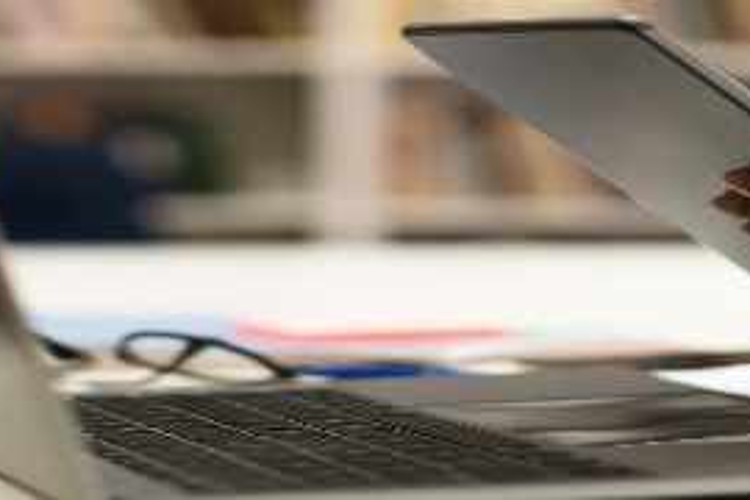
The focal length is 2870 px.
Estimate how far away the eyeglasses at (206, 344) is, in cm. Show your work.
Endpoints: (117, 360), (291, 367)
True span ≈ 8.7 cm
Span in the image = √((291 − 117)² + (367 − 360)²) = 174 px
Depth = focal length × true span / span in the image = 2870 × 8.7 / 174 = 143.5 cm
